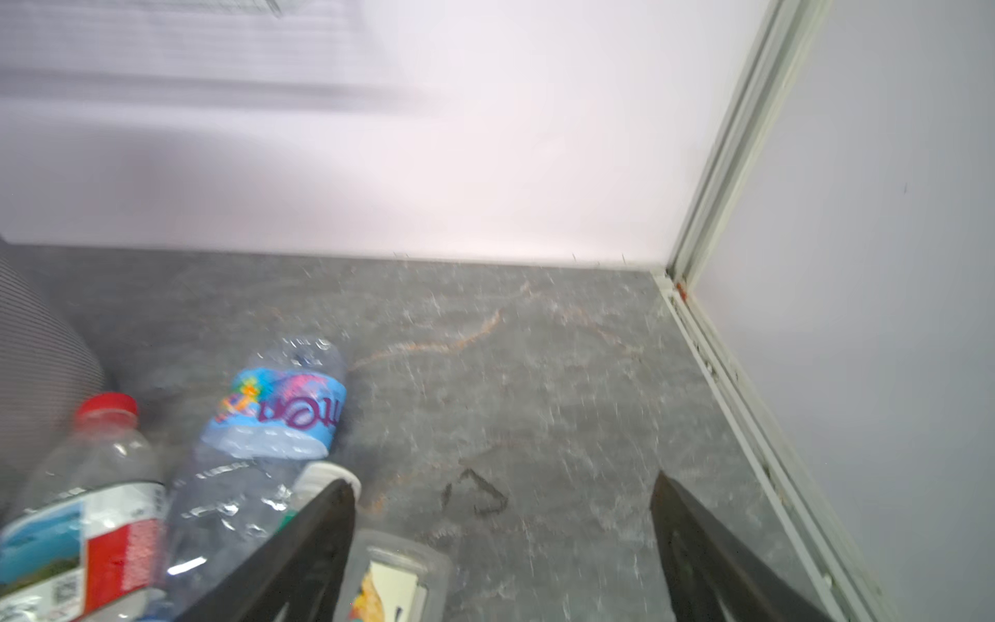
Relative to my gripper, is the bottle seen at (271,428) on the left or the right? left
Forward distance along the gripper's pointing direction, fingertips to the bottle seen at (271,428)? about 0.122 m
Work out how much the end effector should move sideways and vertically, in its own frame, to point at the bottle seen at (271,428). left 0.166 m; down 0.100 m
